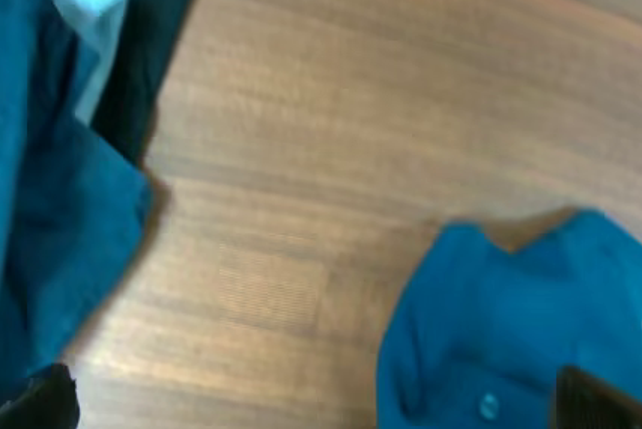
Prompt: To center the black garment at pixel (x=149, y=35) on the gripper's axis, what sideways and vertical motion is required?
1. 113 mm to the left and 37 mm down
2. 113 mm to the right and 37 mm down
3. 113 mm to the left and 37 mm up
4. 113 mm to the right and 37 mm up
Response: 3

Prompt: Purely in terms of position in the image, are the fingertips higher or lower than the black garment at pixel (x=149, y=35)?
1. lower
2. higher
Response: 1

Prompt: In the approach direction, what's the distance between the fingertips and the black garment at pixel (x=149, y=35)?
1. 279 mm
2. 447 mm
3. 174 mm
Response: 1

